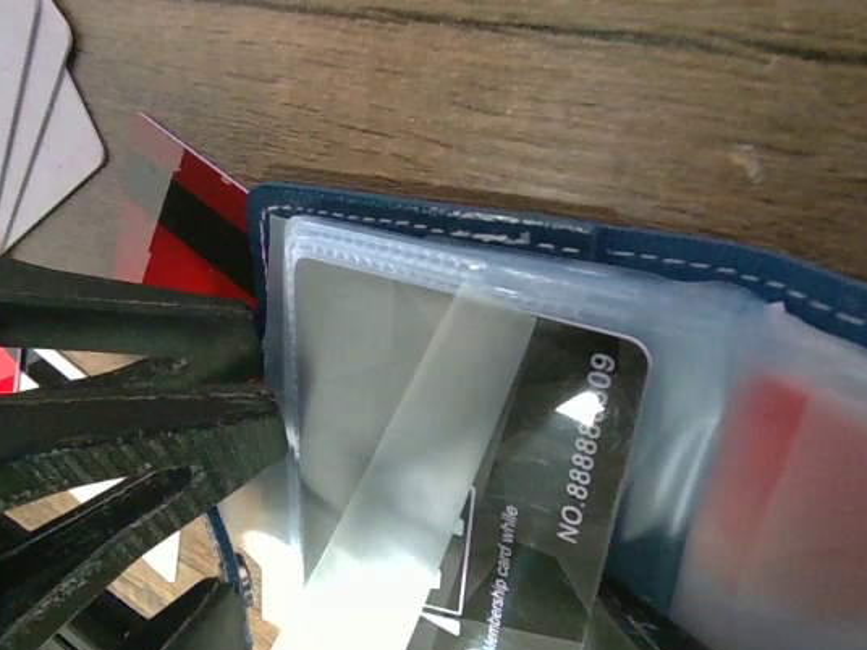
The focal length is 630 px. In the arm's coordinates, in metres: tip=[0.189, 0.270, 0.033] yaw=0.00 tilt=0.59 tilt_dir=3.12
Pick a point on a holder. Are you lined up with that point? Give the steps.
Holder: at (531, 243)
Where the gripper would land: (434, 587)
Gap right in the image ≈ 0.008 m
Gap up in the image ≈ 0.054 m
Image right, in the arm's axes = (cos(yaw), sin(yaw)) = (cos(0.00), sin(0.00)) = (1.000, 0.000)
Image up, in the arm's axes = (-sin(yaw), cos(yaw)) = (0.000, 1.000)
Move = gap right × image right + gap up × image up = 0.008 × (1.000, 0.000) + 0.054 × (0.000, 1.000) = (0.008, 0.054) m
Target = tip + move = (0.189, 0.270) + (0.008, 0.054) = (0.197, 0.324) m
Length of the move = √(0.008² + 0.054²) = 0.055 m
Lined up (within 0.02 m)? 0.055 ≥ 0.02, so no
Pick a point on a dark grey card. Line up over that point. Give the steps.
Dark grey card: at (547, 469)
Where the gripper would land: (434, 587)
Gap right in the image ≈ 0.016 m
Gap up in the image ≈ 0.027 m
Image right, in the arm's axes = (cos(yaw), sin(yaw)) = (cos(0.00), sin(0.00)) = (1.000, 0.000)
Image up, in the arm's axes = (-sin(yaw), cos(yaw)) = (0.000, 1.000)
Move = gap right × image right + gap up × image up = 0.016 × (1.000, 0.000) + 0.027 × (0.000, 1.000) = (0.016, 0.027) m
Target = tip + move = (0.189, 0.270) + (0.016, 0.027) = (0.205, 0.297) m
Length of the move = √(0.016² + 0.027²) = 0.031 m
Lined up to begin with (within 0.02 m)? 0.031 ≥ 0.02, so no
